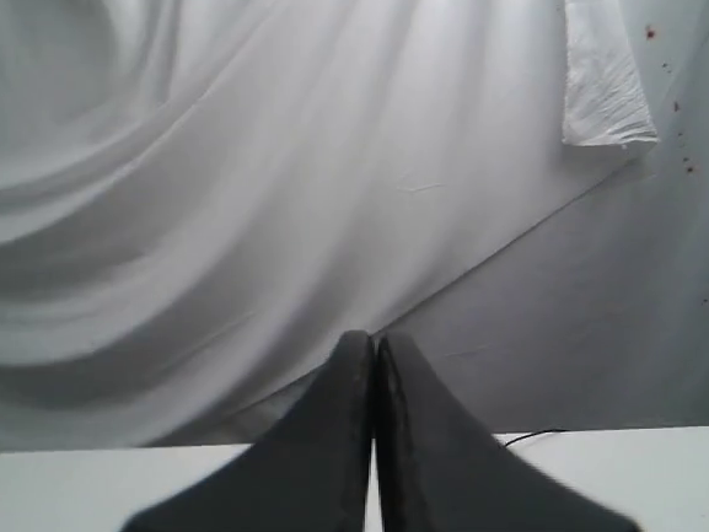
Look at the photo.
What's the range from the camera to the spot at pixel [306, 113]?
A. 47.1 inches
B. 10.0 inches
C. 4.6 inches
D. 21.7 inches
A
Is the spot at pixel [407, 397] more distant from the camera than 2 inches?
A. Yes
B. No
A
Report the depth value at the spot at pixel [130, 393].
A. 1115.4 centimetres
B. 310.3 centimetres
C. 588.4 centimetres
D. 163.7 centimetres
D
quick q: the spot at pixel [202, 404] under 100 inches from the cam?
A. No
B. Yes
B
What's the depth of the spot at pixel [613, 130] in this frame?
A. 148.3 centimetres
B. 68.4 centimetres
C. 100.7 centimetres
C
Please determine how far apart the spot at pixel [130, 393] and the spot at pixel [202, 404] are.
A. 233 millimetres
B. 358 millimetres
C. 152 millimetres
A
